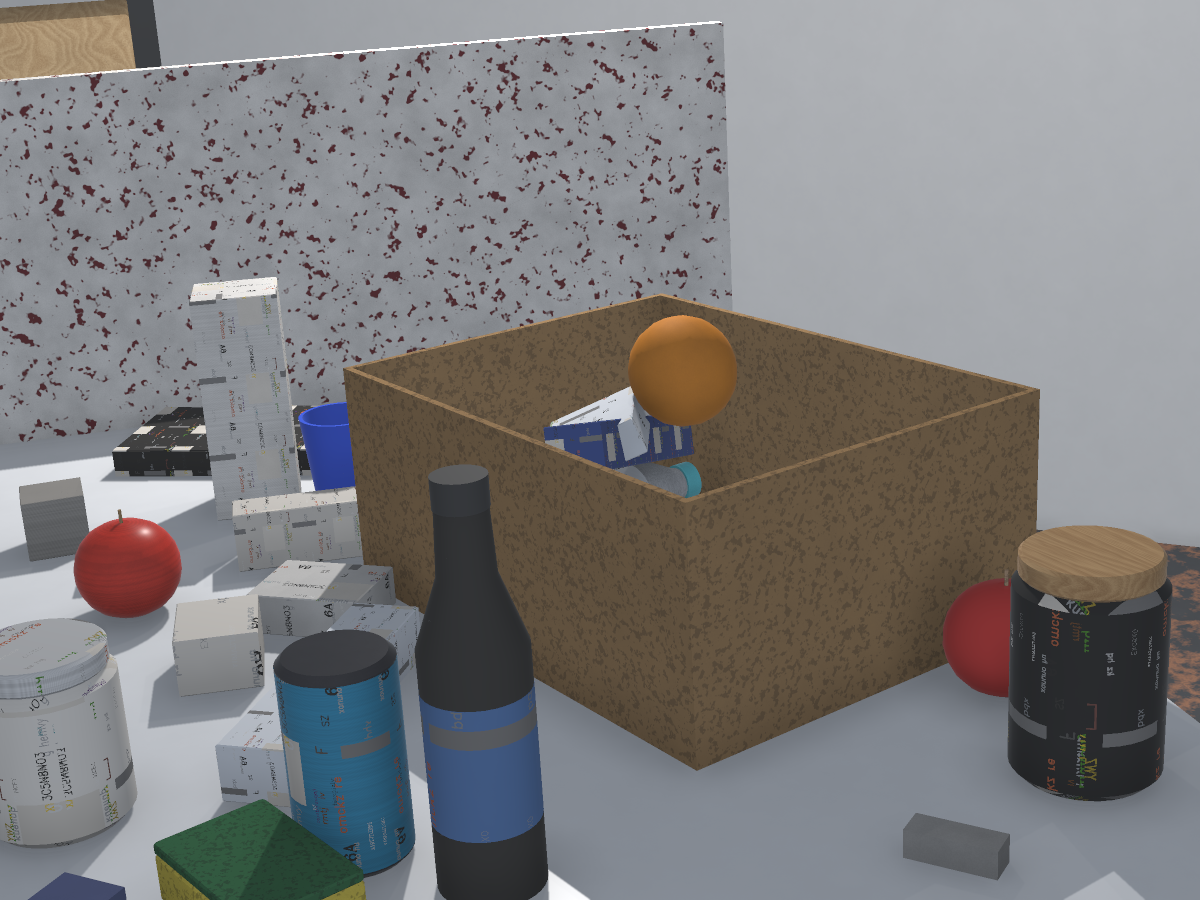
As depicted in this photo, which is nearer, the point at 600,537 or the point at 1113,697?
the point at 1113,697

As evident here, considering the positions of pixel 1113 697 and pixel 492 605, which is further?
pixel 1113 697

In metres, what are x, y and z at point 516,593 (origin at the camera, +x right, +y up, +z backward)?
(-0.055, -0.095, -1.179)

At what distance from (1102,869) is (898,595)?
24.5 centimetres

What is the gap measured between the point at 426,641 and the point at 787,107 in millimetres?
2983

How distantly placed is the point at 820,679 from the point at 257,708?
0.346 metres

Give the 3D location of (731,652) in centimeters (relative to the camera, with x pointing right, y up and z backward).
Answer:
(7.8, -12.0, -105.0)

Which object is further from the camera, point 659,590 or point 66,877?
point 659,590

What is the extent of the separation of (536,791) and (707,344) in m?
0.450

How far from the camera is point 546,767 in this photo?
106.9 cm

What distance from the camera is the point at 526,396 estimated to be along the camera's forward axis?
1409 millimetres

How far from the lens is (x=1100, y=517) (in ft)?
12.167

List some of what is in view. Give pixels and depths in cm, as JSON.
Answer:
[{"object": "box", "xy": [318, 594], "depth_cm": 126.5}, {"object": "block", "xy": [53, 518], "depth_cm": 143.7}]

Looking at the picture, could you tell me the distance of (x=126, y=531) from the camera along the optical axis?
4.250ft

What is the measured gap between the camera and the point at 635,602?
1.066 m

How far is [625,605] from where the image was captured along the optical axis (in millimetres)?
1075

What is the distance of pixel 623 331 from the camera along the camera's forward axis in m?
1.453

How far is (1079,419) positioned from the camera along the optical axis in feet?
12.016
